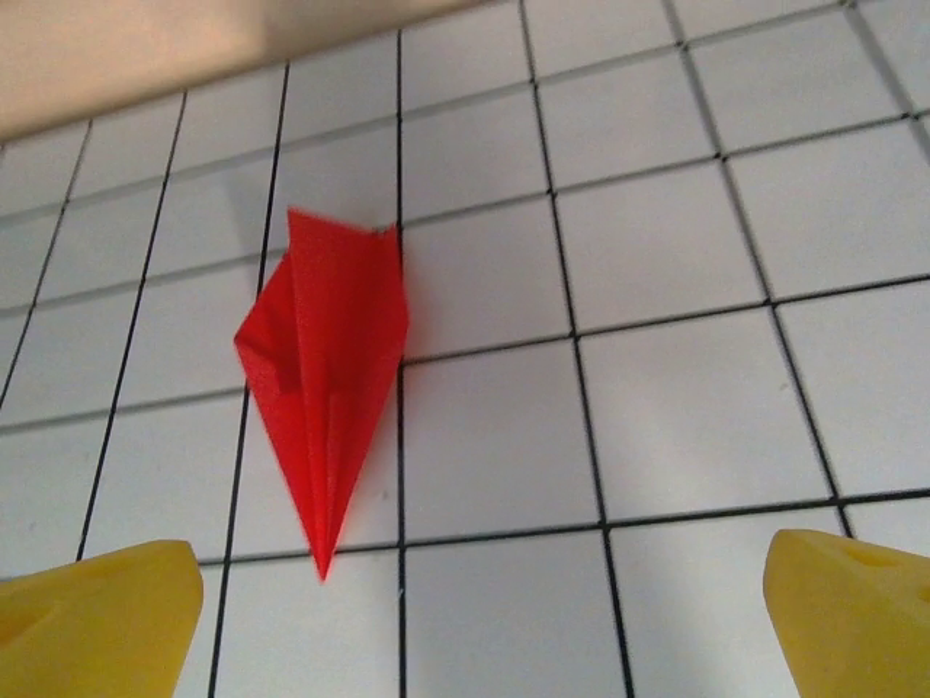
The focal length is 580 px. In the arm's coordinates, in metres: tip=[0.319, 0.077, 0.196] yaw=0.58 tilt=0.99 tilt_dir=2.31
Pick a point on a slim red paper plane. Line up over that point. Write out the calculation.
Slim red paper plane: at (321, 335)
Where the gripper would land: (581, 632)
Error right in the picture ≈ -0.120 m
Error up in the picture ≈ 0.148 m
Picture right, in the arm's axes = (cos(yaw), sin(yaw)) = (cos(0.58), sin(0.58)) = (0.836, 0.548)
Picture up, in the arm's axes = (-sin(yaw), cos(yaw)) = (-0.548, 0.836)
Move = error right * picture right + error up * picture up = -0.120 * (0.836, 0.548) + 0.148 * (-0.548, 0.836) = (-0.181, 0.058) m
New position = tip + move = (0.319, 0.077) + (-0.181, 0.058) = (0.138, 0.135) m
Distance to move = sqrt((-0.181)^2 + 0.058^2) = 0.190 m
Lined up already (within 0.02 m)? 0.190 >= 0.02, so no
